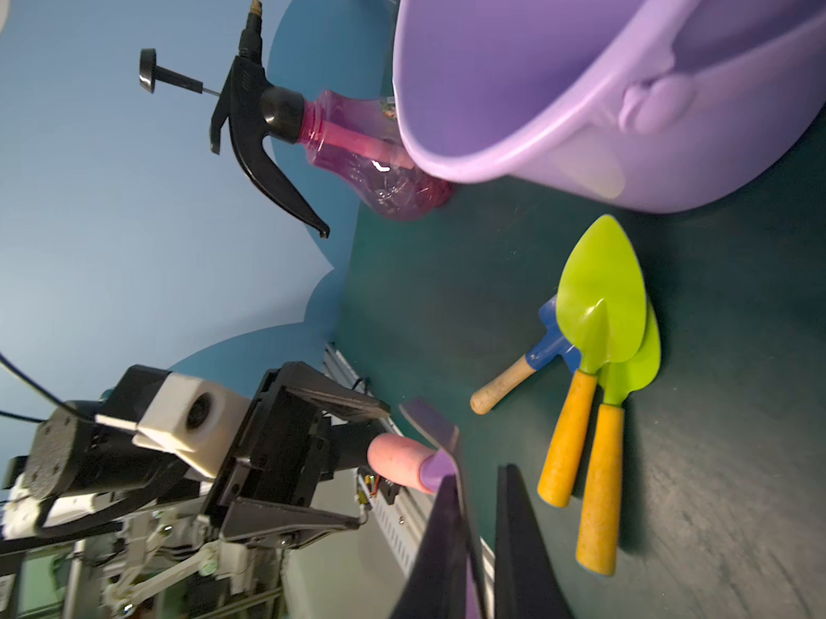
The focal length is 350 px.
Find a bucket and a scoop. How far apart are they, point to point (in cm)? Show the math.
Bucket: pixel (639, 103), depth ≈ 10.0 cm
Scoop: pixel (600, 290), depth ≈ 26.7 cm
Difference across the image ≈ 7.2 cm
Depth difference = 26.7 - 10.0 = 16.7 cm
Total distance = √(difference across the image² + depth difference²) = √(7.2² + 16.7²) = 18.2 cm
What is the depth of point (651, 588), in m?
0.24
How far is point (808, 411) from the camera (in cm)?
18.7
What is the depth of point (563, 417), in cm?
28.4
